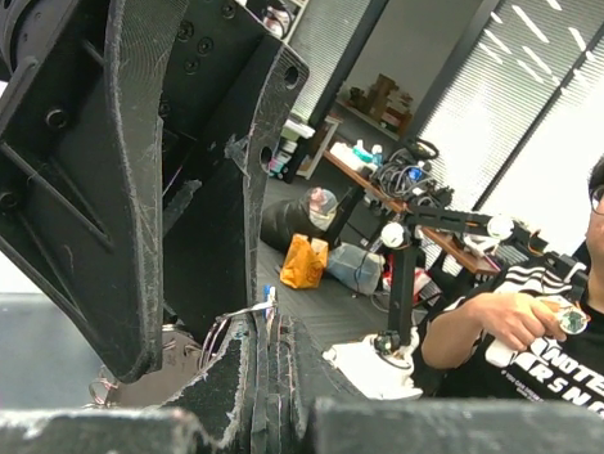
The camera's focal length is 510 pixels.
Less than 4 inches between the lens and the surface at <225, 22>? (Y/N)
N
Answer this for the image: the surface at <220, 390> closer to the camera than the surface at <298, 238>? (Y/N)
Y
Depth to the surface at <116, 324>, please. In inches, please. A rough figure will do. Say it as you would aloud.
five inches
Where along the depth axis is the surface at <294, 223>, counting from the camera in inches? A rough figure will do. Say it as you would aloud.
one hundred thirty-four inches
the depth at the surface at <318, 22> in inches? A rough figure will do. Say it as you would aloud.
one hundred ninety inches
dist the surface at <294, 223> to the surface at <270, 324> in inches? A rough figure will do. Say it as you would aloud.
one hundred thirty inches
